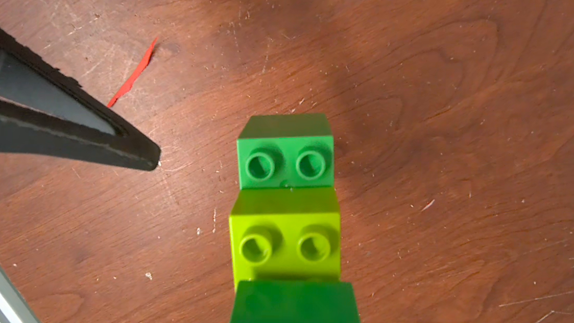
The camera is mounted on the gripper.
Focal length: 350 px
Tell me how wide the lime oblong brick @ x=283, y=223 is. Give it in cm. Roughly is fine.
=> Roughly 3 cm.
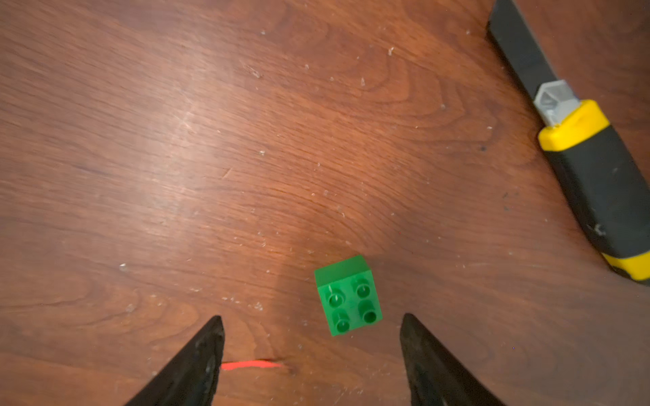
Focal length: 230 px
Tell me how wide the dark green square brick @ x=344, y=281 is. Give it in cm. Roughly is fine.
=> Roughly 3 cm.
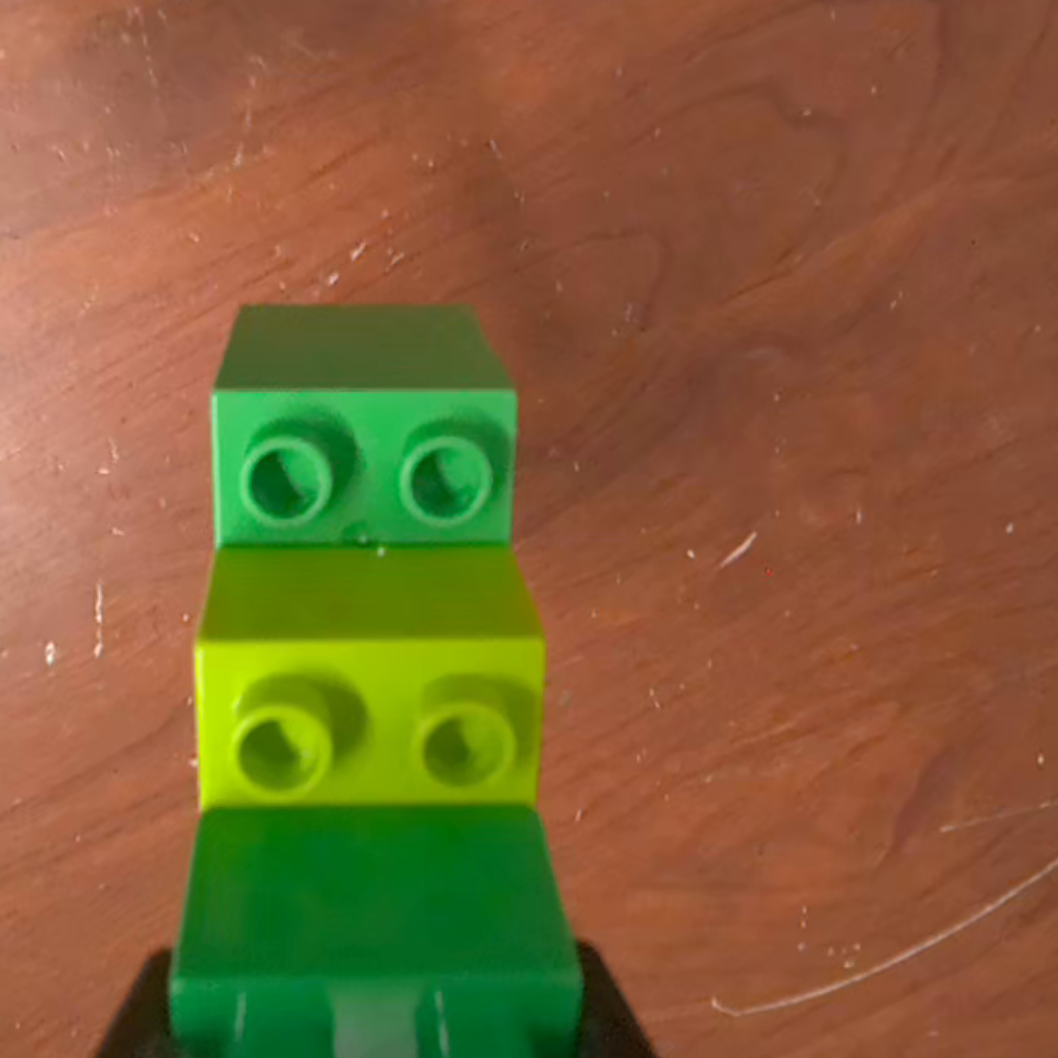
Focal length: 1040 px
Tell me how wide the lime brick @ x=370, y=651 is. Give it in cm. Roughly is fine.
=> Roughly 3 cm.
